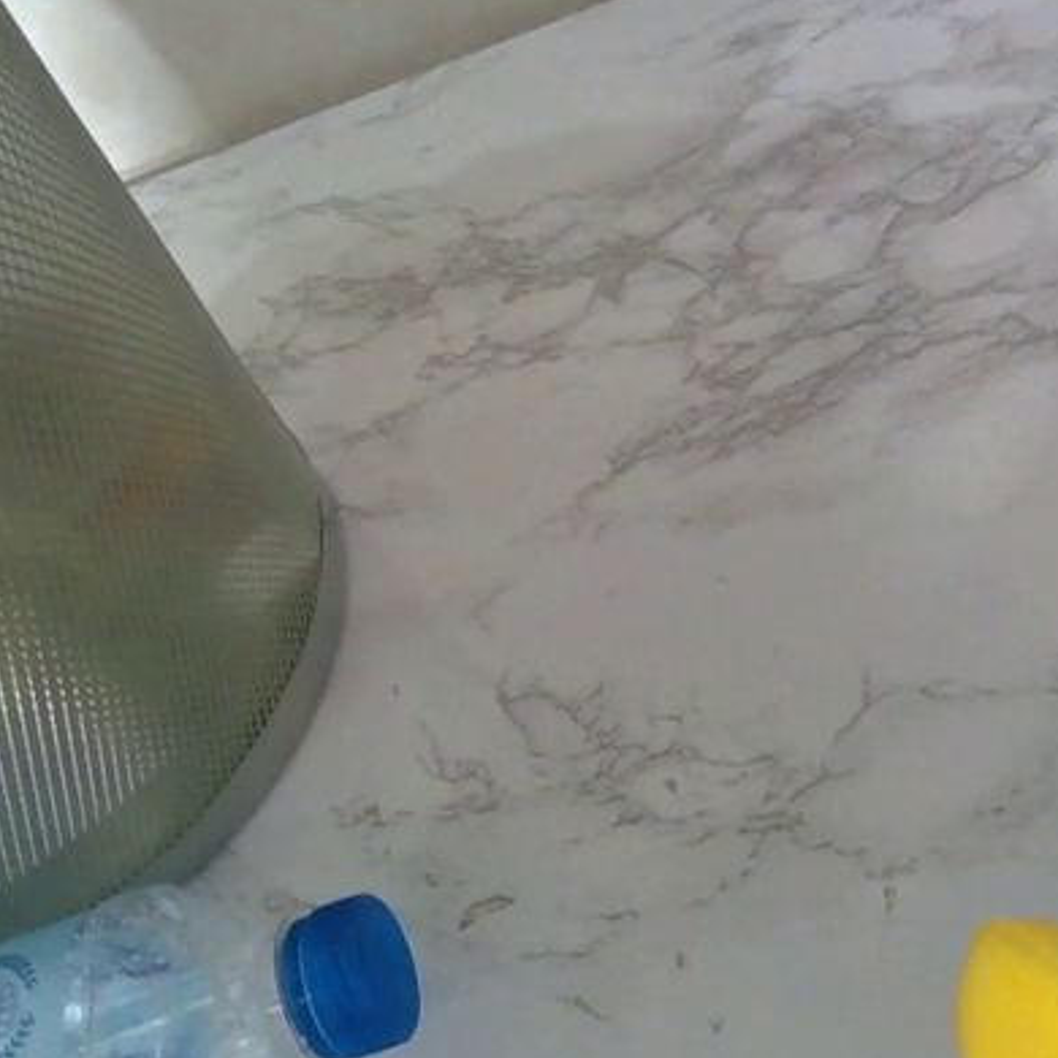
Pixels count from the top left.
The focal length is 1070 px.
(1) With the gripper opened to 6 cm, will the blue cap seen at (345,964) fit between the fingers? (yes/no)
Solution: Yes.
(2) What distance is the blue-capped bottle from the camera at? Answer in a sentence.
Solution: The camera's distance to the blue-capped bottle comes out to 21.8 cm.
